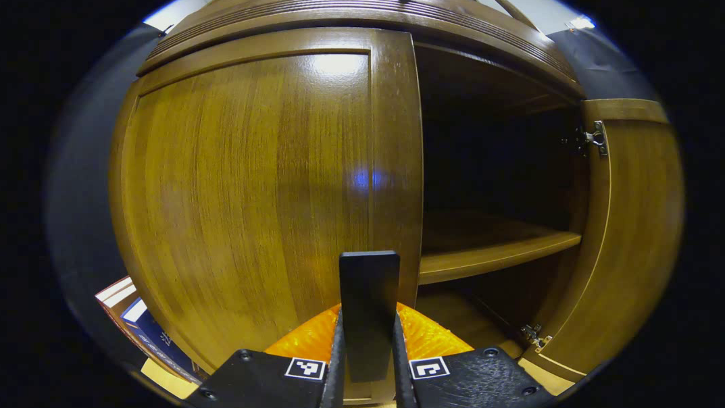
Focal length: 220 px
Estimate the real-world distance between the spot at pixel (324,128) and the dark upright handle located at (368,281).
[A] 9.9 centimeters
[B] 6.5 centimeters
A
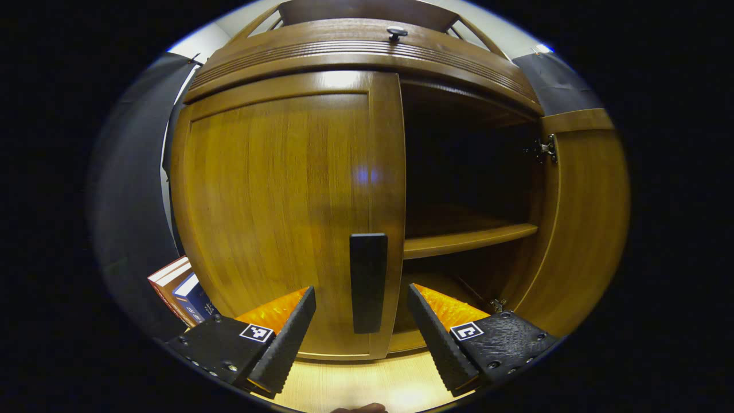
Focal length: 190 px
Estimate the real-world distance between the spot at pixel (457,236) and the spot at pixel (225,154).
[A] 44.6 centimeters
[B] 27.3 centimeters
B
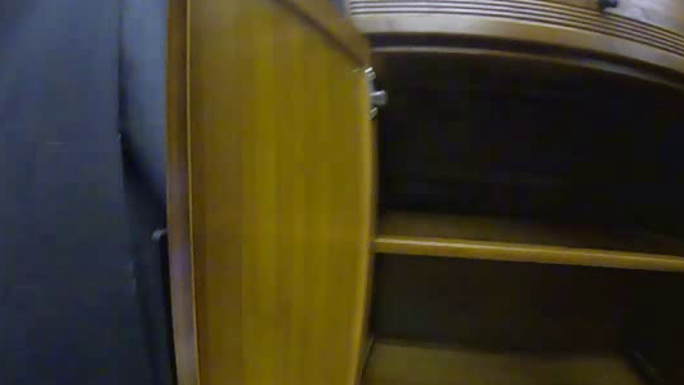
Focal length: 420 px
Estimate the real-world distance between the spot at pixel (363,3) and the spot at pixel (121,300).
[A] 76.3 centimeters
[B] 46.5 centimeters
A
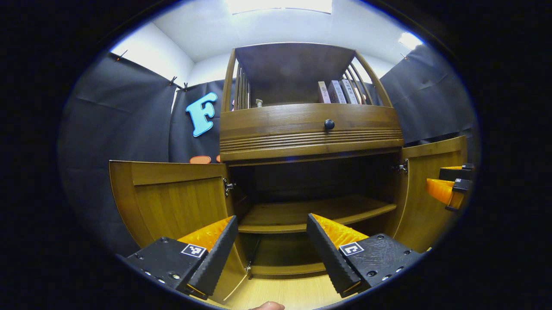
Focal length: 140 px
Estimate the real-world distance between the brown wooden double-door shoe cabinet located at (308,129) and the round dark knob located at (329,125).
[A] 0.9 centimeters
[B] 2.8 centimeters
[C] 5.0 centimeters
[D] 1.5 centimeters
C
